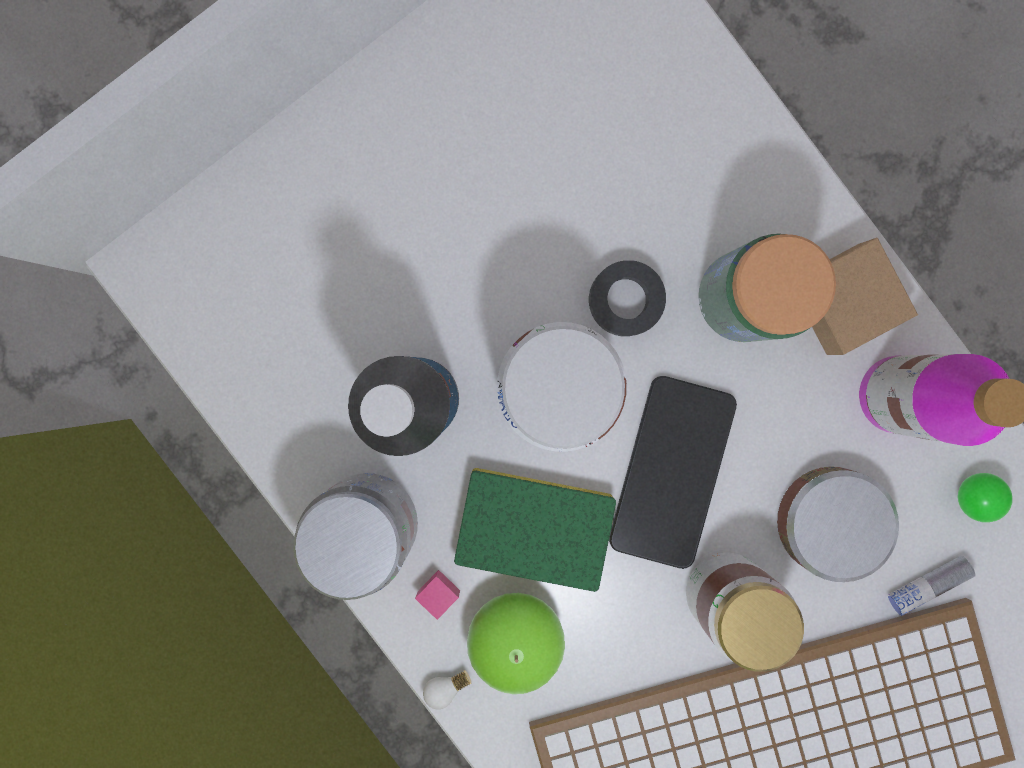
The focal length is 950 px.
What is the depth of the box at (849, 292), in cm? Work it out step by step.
True span ≈ 6.7 cm
Endpoints: (831, 258), (874, 337)
Apparent span = √((874 − 831)² + (337 − 258)²) = 90 px
Distance from the camera = focal length × true span / apparent span = 950 × 6.7 / 90 = 70.7 cm
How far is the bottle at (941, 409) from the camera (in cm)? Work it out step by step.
True span ≈ 5.9 cm
Endpoints: (941, 354), (941, 441)
Apparent span = 441 − 354 = 87 px
Distance from the camera = focal length × true span / apparent span = 950 × 5.9 / 87 = 64.4 cm
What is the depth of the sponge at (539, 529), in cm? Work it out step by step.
True span ≈ 11.1 cm
Endpoints: (463, 515), (607, 543)
Apparent span = √((607 − 463)² + (543 − 515)²) = 147 px
Distance from the camera = focal length × true span / apparent span = 950 × 11.1 / 147 = 71.7 cm
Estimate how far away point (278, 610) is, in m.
1.470
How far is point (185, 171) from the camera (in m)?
0.722
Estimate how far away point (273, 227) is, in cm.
74.6
